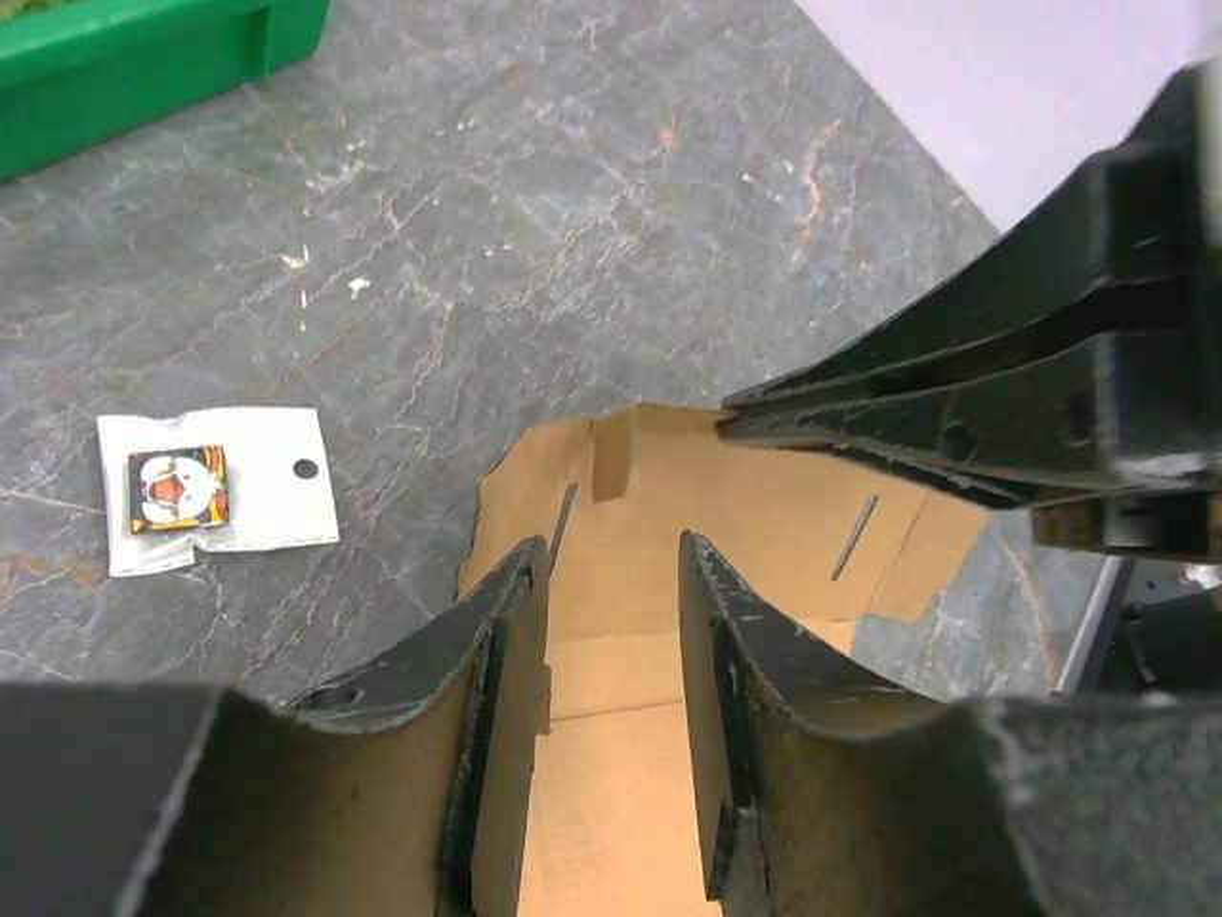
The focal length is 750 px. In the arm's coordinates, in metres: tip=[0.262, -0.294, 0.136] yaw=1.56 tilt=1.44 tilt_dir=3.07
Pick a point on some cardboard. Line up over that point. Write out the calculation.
Cardboard: pixel (613, 849)
Where the gripper would land: (453, 701)
Error right in the picture ≈ 0.059 m
Error up in the picture ≈ -0.041 m
Picture right, in the arm's axes = (cos(yaw), sin(yaw)) = (cos(1.56), sin(1.56)) = (0.011, 1.000)
Picture up, in the arm's axes = (-sin(yaw), cos(yaw)) = (-1.000, 0.011)
Move = error right × picture right + error up × picture up = 0.059 × (0.011, 1.000) + (-0.041) × (-1.000, 0.011) = (0.042, 0.059) m
Goal = tip + move = (0.262, -0.294) + (0.042, 0.059) = (0.304, -0.235) m
Length of the move = √(0.042² + 0.059²) = 0.072 m
Lined up before moving (within 0.02 m)? 0.072 ≥ 0.02, so no
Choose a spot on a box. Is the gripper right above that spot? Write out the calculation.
Box: pixel (90, 67)
Where the gripper would land: (453, 701)
Error right in the picture ≈ -0.152 m
Error up in the picture ≈ 0.170 m
Picture right, in the arm's axes = (cos(yaw), sin(yaw)) = (cos(1.56), sin(1.56)) = (0.011, 1.000)
Picture up, in the arm's axes = (-sin(yaw), cos(yaw)) = (-1.000, 0.011)
Move = error right × picture right + error up × picture up = -0.152 × (0.011, 1.000) + 0.170 × (-1.000, 0.011) = (-0.172, -0.150) m
Goal = tip + move = (0.262, -0.294) + (-0.172, -0.150) = (0.090, -0.444) m
Length of the move = √((-0.172)² + (-0.150)²) = 0.228 m
Lined up (within 0.02 m)? 0.228 ≥ 0.02, so no
